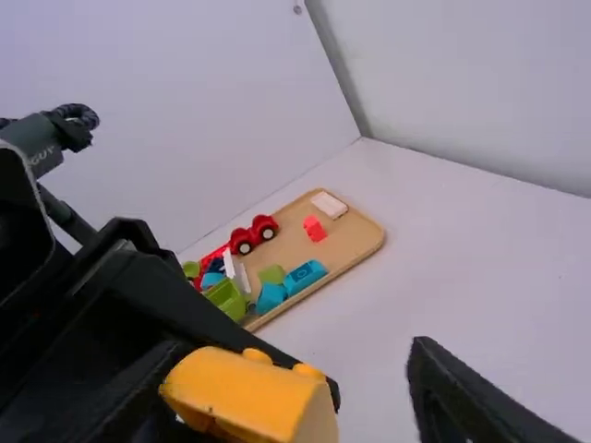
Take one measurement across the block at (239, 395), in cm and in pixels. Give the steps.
Physical size ≈ 4.0 cm
Endpoints: (161, 395), (331, 395)
Size in pixels = 331 - 161 = 170 px
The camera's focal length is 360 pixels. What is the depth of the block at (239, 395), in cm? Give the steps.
Depth = focal length * physical size / size in pixels = 360 * 4.0 / 170 = 8.5 cm
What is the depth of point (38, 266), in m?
0.101
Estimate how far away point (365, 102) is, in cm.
81.7
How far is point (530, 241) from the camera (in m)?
0.389
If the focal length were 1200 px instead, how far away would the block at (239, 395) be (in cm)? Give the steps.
Depth = focal length * physical size / size in pixels = 1200 * 4.0 / 170 = 28.2 cm
